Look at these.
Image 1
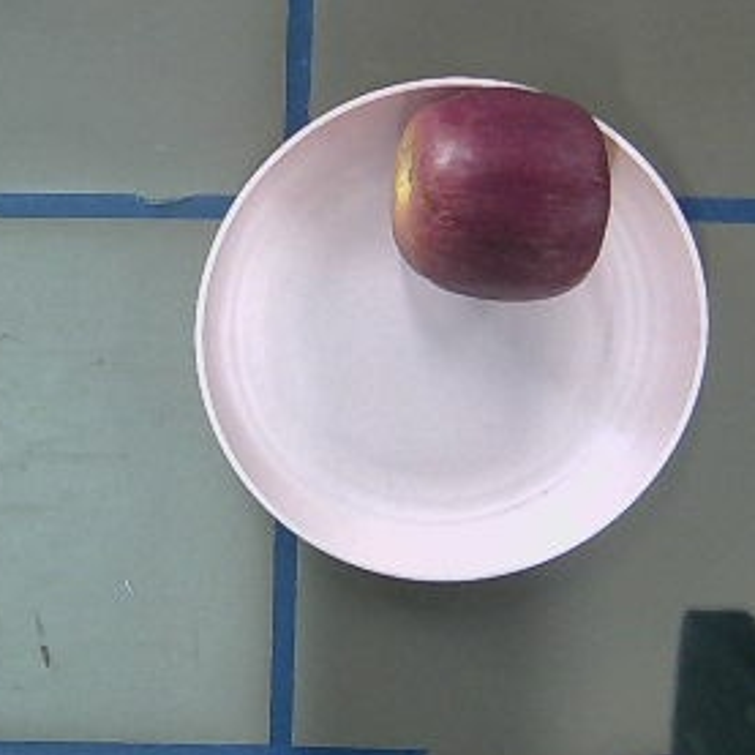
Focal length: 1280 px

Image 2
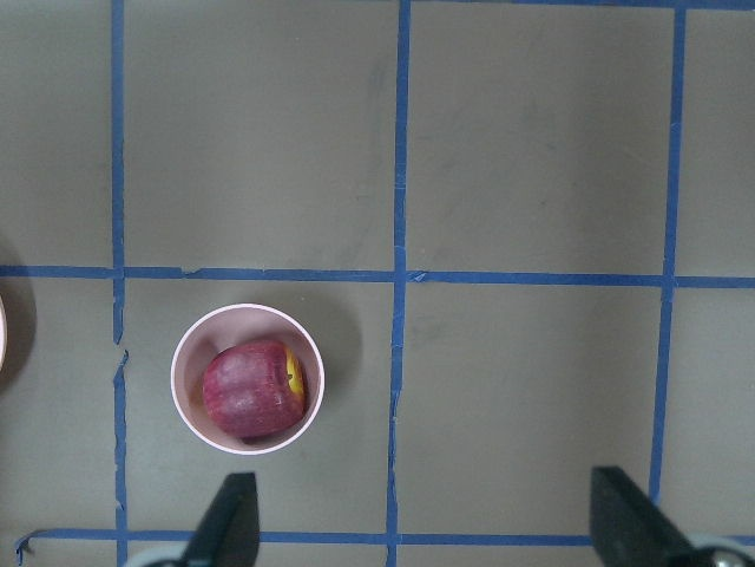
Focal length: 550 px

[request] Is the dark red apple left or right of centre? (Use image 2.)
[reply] Left.
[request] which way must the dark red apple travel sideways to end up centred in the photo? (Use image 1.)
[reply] Left.
